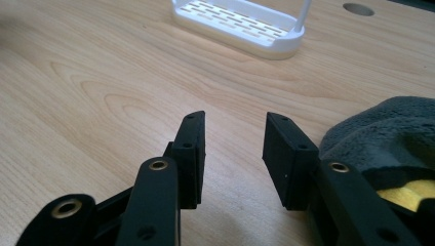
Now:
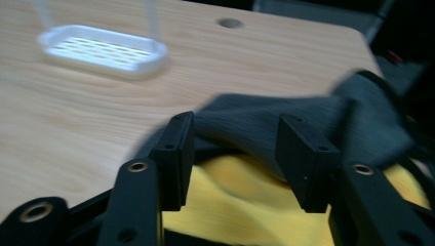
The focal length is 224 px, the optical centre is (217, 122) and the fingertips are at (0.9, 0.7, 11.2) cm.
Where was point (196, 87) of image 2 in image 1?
[338, 80]
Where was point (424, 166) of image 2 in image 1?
out of view
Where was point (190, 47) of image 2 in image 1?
[318, 31]
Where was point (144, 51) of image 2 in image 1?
[274, 27]
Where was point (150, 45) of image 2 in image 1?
[283, 21]
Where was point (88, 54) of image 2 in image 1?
[216, 21]
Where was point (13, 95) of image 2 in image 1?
[146, 52]
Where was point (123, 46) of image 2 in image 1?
[250, 18]
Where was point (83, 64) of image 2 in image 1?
[212, 30]
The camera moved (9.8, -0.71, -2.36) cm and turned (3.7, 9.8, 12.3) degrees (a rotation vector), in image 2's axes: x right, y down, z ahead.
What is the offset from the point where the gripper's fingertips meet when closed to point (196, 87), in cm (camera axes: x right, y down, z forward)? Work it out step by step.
In image 1: (338, 80)
Lens distortion: small
With the camera's turn undone = (338, 80) rotated by (-3.7, -9.8, -12.3) degrees = (282, 78)
Disparity in x = 282 - 196 = 86 px
Pixels from centre = 282 - 217 = 65 px
Depth = (focal length · move right - pixels from centre · move ahead) / disparity = (224 · 9.8 - 65 · (-2.36)) / 86 = (2195.2 - (-153.4)) / 86 = 2348.6 / 86 = 27.3 cm
Right of the camera = (x - centre x) · depth / focal length = (196 - 217) · 27.3 / 224 = -2.6 cm
Down from the camera = (y - centre y) · depth / focal length = (87 - 122) · 27.3 / 224 = -4.3 cm
Offset = (right, down, depth) - fingertips = (-2.6, -4.3, 27.3) - (0.9, 0.7, 11.2) = (-3.5, -5.0, 16.1) cm
Between the fingers? no
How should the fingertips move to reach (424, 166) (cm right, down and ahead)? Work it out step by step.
In image 1: out of view, so can't triangulate
Depth ≈ 19.7 cm
Right of the camera ≈ 18.4 cm
Down from the camera ≈ 3.9 cm
Offset = (right, down, depth) - fingertips = (18.4, 3.9, 19.7) - (0.9, 0.7, 11.2) = (17.5, 3.2, 8.5) cm
Between the fingers? no
